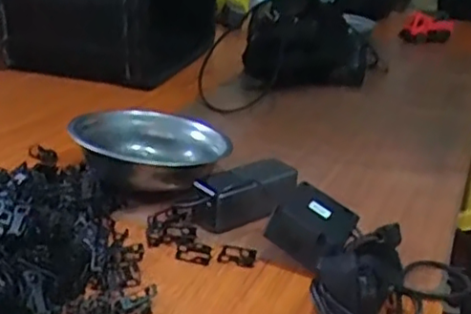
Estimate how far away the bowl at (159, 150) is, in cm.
83.9
